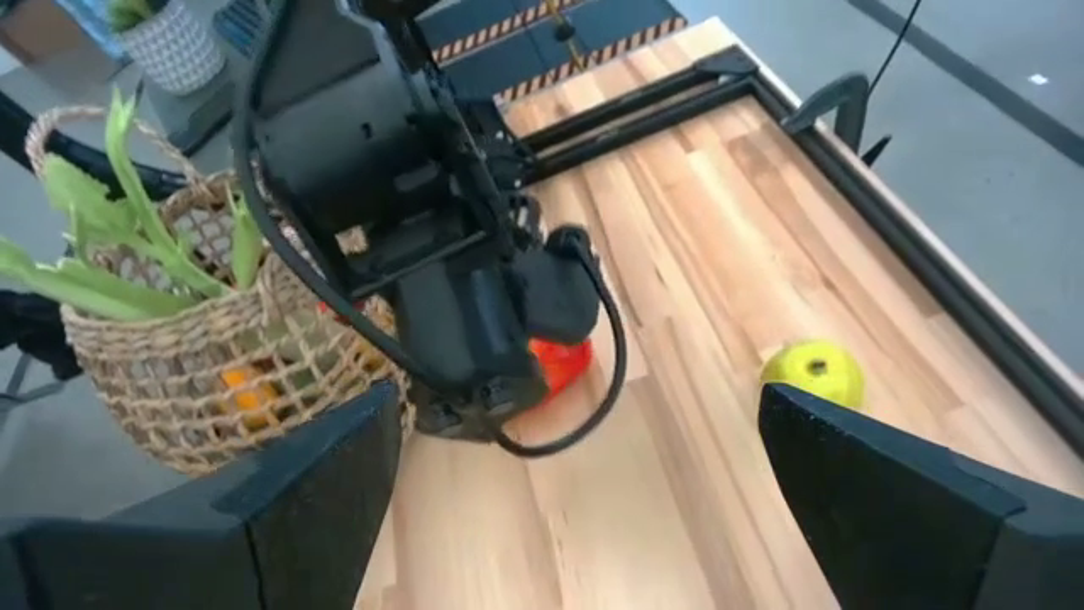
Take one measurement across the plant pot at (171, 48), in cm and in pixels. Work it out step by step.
Actual size ≈ 13.7 cm
Opposite edges: (144, 71), (207, 29)
Size in pixels = √((207 − 144)² + (71 − 29)²) = 76 px
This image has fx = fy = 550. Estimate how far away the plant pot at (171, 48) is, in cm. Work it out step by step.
Depth = focal length × actual size ÷ size in pixels = 550 × 13.7 ÷ 76 = 99.1 cm
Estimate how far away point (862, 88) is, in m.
0.59
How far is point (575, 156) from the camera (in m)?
0.69
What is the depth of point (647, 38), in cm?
224.4
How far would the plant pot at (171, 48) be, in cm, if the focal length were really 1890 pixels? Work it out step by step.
Depth = focal length × actual size ÷ size in pixels = 1890 × 13.7 ÷ 76 = 340.7 cm
